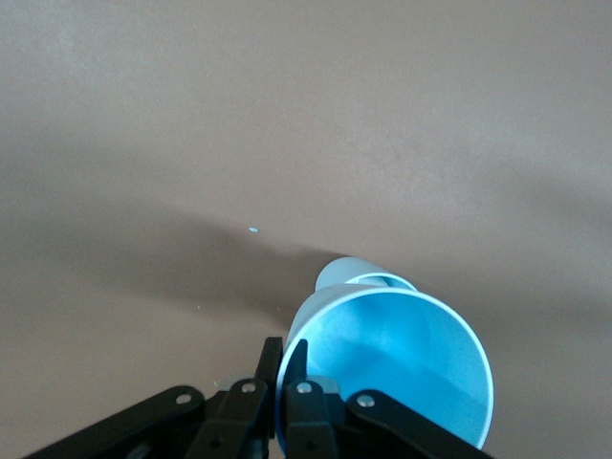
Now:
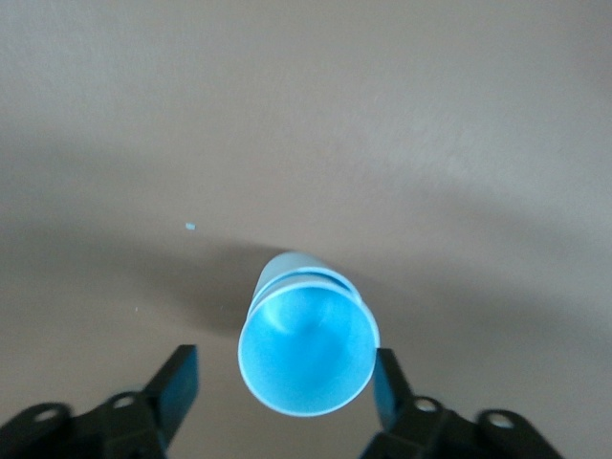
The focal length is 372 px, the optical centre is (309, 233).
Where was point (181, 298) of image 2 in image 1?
[241, 297]
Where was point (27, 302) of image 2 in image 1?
[98, 296]
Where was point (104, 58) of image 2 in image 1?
[182, 67]
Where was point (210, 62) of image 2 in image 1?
[280, 71]
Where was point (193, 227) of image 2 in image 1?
[257, 230]
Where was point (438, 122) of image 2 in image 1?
[495, 132]
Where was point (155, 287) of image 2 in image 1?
[217, 285]
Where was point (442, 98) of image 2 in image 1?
[499, 109]
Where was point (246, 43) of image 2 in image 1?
[314, 53]
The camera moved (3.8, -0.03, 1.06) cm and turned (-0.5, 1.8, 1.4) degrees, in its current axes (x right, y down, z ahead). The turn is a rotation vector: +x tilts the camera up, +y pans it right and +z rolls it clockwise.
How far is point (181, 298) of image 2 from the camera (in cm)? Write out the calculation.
Match in image 1: (241, 297)
Lens distortion: small
Without the rotation = (241, 297) rotated by (0.5, -1.8, -1.4) degrees = (231, 296)
Parallax in x = 231 - 181 = 50 px
Pixels from centre = 231 - 309 = -78 px
Depth = (focal length · move right - pixels from centre · move ahead) / parallax = (372 · 3.8 - (-78) · 1.06) / 50 = (1413.6 - (-82.68)) / 50 = 1496.28 / 50 = 29.9 cm
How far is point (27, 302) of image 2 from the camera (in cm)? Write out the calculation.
Match in image 1: (98, 296)
Lens distortion: small
Without the rotation = (98, 296) rotated by (0.5, -1.8, -1.4) degrees = (84, 299)
Parallax in x = 84 - 27 = 57 px
Pixels from centre = 84 - 309 = -225 px
Depth = (focal length · move right - pixels from centre · move ahead) / parallax = (372 · 3.8 - (-225) · 1.06) / 57 = (1413.6 - (-238.5)) / 57 = 1652.1 / 57 = 29.0 cm
